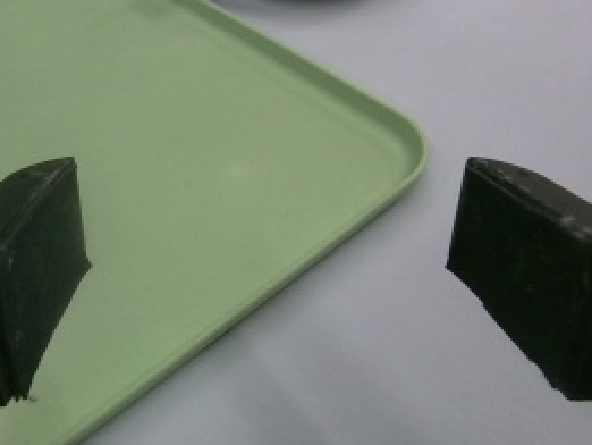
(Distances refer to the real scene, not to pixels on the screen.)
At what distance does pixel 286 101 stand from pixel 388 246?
4.28 inches

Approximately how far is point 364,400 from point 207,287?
0.074m

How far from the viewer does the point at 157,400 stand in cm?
17.4

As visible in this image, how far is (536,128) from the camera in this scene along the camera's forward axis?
26.6cm

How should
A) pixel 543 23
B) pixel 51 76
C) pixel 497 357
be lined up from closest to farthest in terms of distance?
pixel 497 357
pixel 51 76
pixel 543 23

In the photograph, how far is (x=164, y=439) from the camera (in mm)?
166

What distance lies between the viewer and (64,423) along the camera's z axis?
0.550ft

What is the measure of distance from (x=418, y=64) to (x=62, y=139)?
0.702 ft

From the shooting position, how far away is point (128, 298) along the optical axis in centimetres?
19.8

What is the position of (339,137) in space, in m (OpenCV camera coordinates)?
(0.022, -0.044, 0.259)

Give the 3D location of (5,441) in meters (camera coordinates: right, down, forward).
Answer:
(-0.101, 0.076, 0.163)

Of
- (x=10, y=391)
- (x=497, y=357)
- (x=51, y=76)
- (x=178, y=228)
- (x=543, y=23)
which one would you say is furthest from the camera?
(x=543, y=23)

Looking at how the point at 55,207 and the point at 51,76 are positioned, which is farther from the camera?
the point at 51,76

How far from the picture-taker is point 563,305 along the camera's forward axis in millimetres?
82

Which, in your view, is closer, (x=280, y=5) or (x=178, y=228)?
(x=178, y=228)

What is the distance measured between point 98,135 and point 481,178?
222mm

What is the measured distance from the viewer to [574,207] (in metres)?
0.085

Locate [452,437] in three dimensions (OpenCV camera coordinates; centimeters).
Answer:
(5.0, 6.9, 16.9)

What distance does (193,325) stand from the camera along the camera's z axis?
0.191 meters

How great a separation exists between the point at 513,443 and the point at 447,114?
168 mm

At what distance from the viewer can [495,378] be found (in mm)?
181

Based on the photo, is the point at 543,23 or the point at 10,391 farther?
the point at 543,23

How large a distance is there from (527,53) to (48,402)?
12.43 inches
